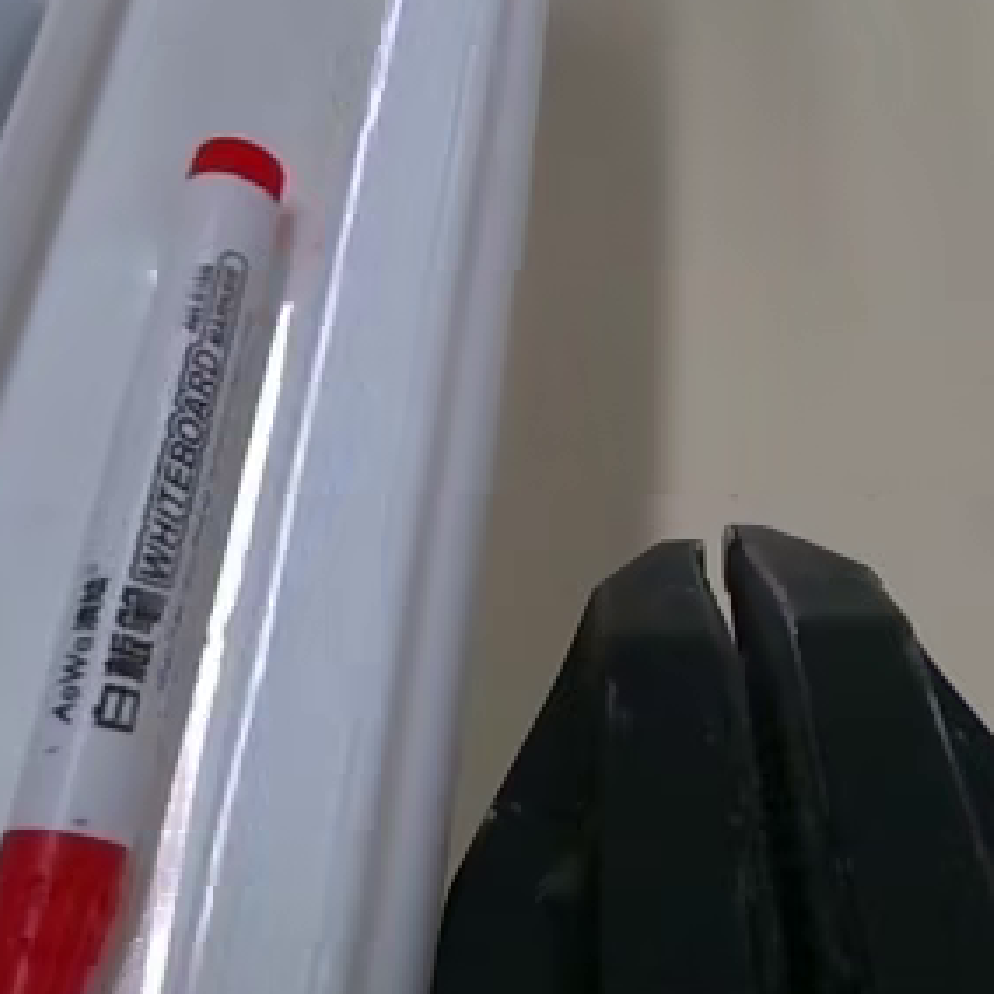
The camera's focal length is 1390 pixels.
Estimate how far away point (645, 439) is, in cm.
19.2
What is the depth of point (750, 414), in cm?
19.7
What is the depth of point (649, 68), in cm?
22.5
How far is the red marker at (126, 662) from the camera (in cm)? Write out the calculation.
Real span ≈ 1.3 cm
Opposite edges: (57, 643), (172, 675)
Apparent span = √((172 − 57)² + (675 − 643)²) = 119 px
Depth = focal length × real span ÷ apparent span = 1390 × 1.3 ÷ 119 = 15.2 cm
